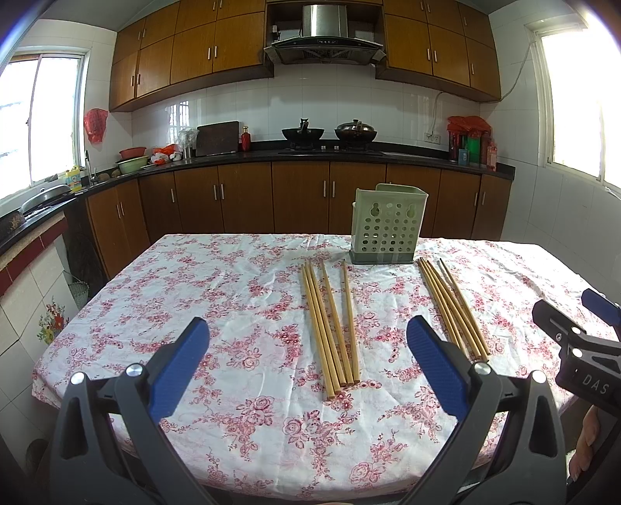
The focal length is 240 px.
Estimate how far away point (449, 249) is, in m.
0.509
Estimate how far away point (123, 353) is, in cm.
22.1
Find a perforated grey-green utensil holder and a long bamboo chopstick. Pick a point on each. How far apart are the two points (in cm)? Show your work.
Perforated grey-green utensil holder: pixel (387, 218), depth ~ 40.3 cm
Long bamboo chopstick: pixel (464, 304), depth ~ 31.5 cm
Difference in the image plane ~ 18.1 cm
Depth difference = 40.3 - 31.5 = 8.8 cm
Total distance = sqrt(difference in the image plane**2 + depth difference**2) = sqrt(18.1**2 + 8.8**2) = 20.1 cm
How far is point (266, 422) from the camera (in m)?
0.177
